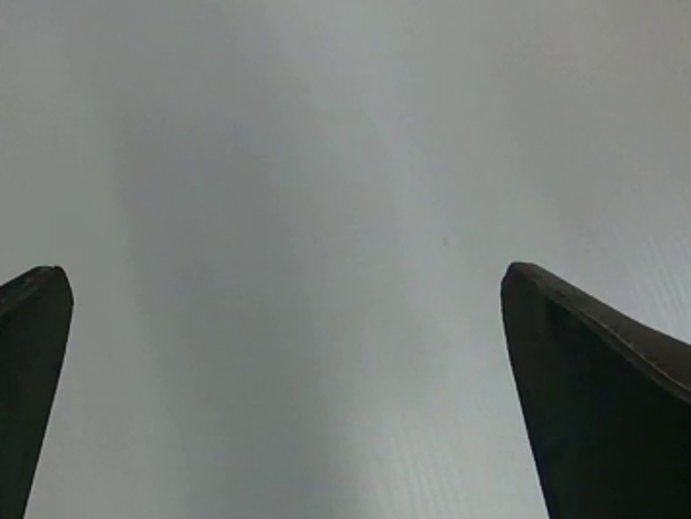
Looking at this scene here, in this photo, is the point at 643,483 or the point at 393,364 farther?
the point at 393,364

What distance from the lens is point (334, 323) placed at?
46.0 cm

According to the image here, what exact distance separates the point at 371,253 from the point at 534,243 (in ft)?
0.317

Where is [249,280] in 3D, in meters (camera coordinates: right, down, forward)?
(-0.059, 0.013, 0.462)

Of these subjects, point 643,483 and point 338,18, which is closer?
point 643,483

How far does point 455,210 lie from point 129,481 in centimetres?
25.2

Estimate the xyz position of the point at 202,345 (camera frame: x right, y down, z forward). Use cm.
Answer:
(-8.7, 5.1, 45.9)

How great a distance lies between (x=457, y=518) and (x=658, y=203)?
0.218 metres

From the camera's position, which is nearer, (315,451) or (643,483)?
(643,483)

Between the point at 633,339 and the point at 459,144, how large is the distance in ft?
1.224

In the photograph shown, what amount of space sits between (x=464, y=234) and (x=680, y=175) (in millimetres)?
133

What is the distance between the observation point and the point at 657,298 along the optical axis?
0.460 m

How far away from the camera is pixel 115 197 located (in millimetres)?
468

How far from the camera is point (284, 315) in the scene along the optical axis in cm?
46.0

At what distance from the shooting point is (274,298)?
461 mm

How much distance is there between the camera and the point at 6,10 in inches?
18.98

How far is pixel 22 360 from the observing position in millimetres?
122

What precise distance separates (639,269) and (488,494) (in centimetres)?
15.7

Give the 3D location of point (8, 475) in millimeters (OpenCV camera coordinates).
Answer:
(-53, 34, 118)

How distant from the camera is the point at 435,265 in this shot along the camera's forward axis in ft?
1.518

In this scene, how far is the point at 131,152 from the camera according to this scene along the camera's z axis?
18.56 inches
